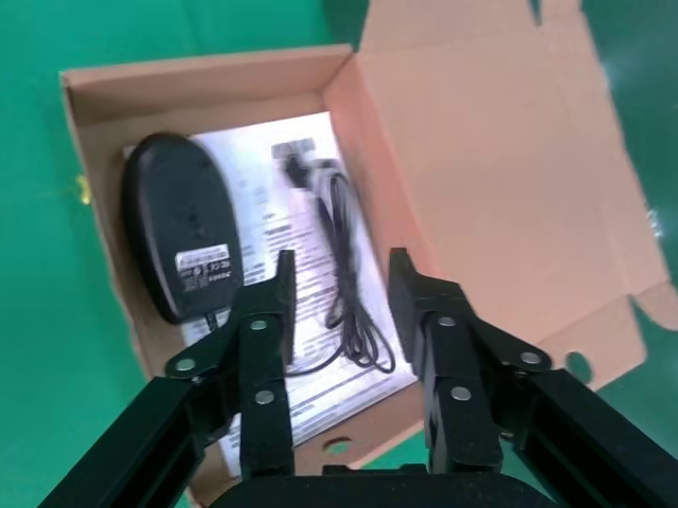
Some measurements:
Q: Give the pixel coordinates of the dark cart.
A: not in frame
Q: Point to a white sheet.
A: x=288, y=212
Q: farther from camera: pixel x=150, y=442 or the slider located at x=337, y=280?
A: not found
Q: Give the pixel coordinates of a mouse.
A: x=180, y=222
